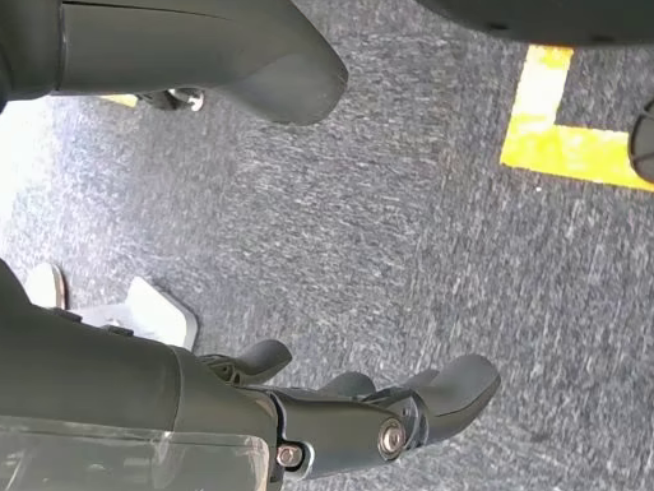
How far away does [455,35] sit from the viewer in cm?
78.0

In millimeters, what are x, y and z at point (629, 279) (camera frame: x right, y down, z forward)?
(337, 38, 597)

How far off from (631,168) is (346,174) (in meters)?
0.443

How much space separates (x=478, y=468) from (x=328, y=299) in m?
0.351

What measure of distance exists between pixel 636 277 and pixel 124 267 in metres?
1.199

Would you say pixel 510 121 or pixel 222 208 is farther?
pixel 222 208

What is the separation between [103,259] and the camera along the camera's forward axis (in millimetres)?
1516

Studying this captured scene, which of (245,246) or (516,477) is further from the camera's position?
(245,246)

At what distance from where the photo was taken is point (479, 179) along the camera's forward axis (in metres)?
0.737

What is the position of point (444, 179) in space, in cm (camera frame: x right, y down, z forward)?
(16.8, -9.5, 77.6)

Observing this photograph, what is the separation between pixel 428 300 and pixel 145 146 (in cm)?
92.8

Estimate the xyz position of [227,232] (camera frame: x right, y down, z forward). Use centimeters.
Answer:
(-20.1, -2.6, 112.7)

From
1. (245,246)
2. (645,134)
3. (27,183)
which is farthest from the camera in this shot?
(27,183)

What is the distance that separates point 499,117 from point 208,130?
0.694 metres

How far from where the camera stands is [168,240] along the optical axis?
1284 mm

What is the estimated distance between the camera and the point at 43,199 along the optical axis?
73.76 inches

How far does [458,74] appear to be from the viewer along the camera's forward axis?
0.773 m

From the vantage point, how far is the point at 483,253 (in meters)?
0.724

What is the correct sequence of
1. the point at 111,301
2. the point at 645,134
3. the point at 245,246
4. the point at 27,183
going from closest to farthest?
the point at 645,134 → the point at 245,246 → the point at 111,301 → the point at 27,183

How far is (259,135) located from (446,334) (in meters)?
0.558

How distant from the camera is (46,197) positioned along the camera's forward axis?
6.110 feet

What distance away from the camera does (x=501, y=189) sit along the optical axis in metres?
0.714
